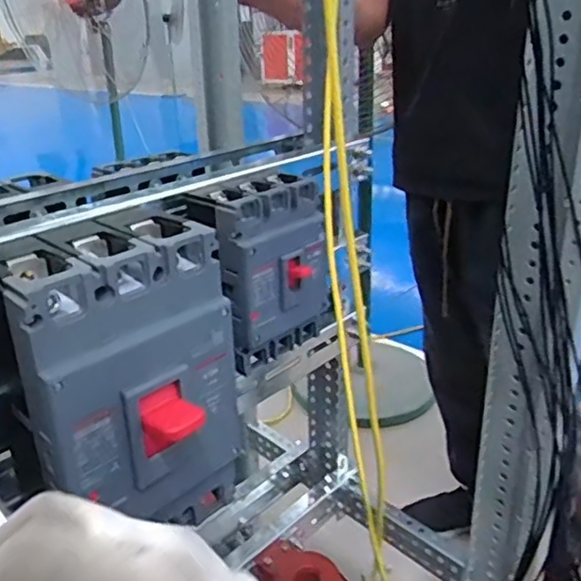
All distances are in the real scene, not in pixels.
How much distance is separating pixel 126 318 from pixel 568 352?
18.04 inches

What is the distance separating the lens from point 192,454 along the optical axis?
472mm

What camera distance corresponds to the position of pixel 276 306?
55.1 cm

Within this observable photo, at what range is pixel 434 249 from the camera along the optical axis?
1035 millimetres

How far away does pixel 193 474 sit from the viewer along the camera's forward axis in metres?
0.479

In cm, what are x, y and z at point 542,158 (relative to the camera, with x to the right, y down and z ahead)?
(23.5, -12.4, 57.1)

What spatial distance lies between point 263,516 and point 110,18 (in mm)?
1936

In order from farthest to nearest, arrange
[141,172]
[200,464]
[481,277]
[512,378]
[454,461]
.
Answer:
[454,461] → [481,277] → [512,378] → [141,172] → [200,464]

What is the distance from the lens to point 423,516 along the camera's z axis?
1.331 meters

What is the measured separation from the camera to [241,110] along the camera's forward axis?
86.2 cm

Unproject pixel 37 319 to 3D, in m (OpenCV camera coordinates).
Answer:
(-0.154, 0.018, 0.362)

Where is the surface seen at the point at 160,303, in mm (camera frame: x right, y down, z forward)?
(-91, 9, 422)

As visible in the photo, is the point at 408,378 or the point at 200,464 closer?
the point at 200,464

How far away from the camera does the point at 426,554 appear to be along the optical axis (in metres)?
0.861

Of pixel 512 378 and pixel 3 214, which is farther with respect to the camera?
pixel 512 378

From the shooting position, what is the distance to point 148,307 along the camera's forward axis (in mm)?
414

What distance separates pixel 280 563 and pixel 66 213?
51.1 centimetres

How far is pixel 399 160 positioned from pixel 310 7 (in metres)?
0.411

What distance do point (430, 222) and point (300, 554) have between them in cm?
55.8

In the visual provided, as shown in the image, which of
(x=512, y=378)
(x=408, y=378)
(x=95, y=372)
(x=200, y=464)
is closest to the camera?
(x=95, y=372)

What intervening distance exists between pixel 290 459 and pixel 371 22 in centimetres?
74.4

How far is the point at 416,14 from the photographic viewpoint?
3.053 feet

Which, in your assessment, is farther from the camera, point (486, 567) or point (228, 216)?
point (486, 567)
